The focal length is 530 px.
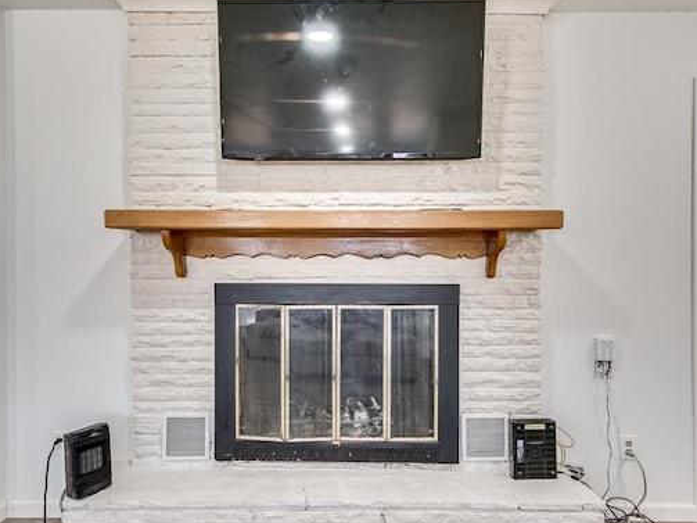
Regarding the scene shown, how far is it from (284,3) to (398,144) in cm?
77

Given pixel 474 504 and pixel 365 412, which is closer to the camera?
pixel 474 504

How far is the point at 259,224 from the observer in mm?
2122

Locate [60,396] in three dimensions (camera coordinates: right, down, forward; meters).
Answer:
(-1.36, 0.64, 2.45)

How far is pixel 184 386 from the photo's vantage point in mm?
2398

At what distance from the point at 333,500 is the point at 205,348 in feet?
2.89

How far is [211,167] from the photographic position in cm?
242

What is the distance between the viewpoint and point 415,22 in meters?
2.28

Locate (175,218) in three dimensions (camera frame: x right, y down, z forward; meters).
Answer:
(-0.70, -0.17, 2.12)

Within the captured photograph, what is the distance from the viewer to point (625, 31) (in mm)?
2504

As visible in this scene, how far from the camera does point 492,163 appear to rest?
96.2 inches

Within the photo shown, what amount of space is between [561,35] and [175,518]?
106 inches

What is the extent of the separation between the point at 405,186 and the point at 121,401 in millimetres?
1662

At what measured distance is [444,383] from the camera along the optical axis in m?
2.39

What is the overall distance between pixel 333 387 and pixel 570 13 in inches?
80.8

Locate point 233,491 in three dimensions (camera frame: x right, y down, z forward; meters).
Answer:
(-0.46, 0.93, 2.10)

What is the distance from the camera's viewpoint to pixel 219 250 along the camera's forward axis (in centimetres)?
240

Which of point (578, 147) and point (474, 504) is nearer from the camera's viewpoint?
point (474, 504)

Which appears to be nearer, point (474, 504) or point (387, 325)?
point (474, 504)

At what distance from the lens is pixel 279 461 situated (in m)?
2.36

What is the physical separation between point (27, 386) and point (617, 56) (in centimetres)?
318
